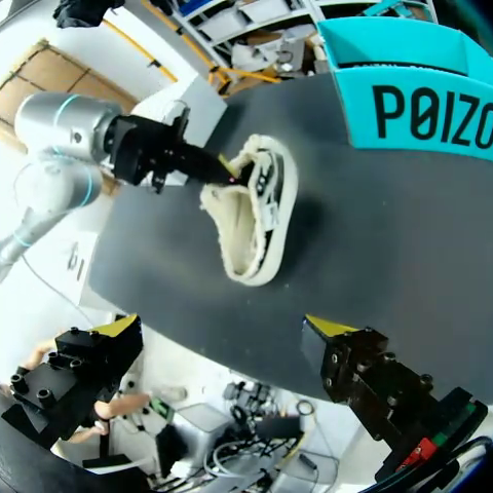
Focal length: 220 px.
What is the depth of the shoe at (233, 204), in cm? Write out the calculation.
True span ≈ 13.7 cm
Edges: (200, 197), (290, 218)
Apparent span = √((290 - 200)² + (218 - 197)²) = 92 px
Depth = focal length × true span / apparent span = 220 × 13.7 / 92 = 32.8 cm
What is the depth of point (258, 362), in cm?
27.7
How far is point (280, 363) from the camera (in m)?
0.26
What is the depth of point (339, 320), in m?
0.24
